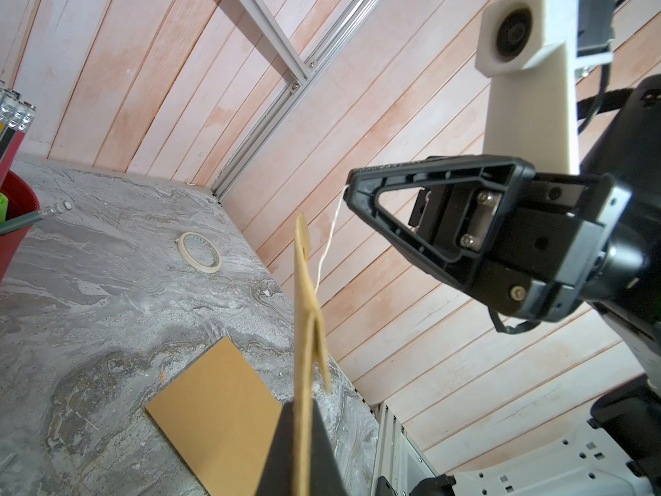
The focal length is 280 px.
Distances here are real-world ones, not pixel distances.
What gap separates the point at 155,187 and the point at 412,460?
80.6cm

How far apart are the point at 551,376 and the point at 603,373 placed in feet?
0.29

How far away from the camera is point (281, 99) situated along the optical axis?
71.4 cm

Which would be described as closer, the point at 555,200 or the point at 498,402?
the point at 555,200

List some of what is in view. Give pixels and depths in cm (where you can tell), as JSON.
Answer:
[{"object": "thin white string", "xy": [329, 239]}, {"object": "tape roll", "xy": [200, 251], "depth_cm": 52.2}]

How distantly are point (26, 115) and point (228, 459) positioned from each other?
0.37m

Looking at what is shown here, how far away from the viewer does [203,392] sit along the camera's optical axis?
0.34m

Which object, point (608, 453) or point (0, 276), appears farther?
point (608, 453)

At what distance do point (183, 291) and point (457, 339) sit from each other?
61.7 centimetres

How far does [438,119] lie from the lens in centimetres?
66.9

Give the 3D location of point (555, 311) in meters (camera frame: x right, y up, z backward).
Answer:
(0.102, -0.028, -0.140)

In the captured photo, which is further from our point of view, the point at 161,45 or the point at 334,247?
the point at 334,247

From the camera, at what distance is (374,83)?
68.8 centimetres

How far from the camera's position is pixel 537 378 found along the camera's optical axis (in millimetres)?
665

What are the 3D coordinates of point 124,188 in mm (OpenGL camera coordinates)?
(-374, 100, -465)

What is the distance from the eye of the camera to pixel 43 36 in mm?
312

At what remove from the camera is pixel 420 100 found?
672 millimetres

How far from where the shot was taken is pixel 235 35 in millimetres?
514
